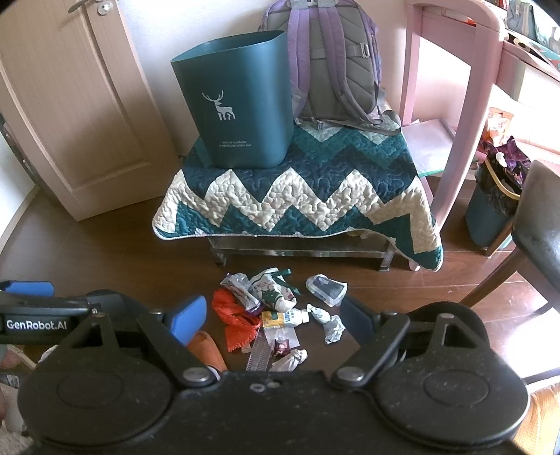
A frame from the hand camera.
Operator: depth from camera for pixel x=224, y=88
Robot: 0.414 m.
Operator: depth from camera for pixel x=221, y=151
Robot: 0.550 m.
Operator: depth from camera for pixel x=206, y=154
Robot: 0.653 m.
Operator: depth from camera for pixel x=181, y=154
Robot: 1.118 m.
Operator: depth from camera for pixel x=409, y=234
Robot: 0.574 m.
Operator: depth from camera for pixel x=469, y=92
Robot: 0.326 m.
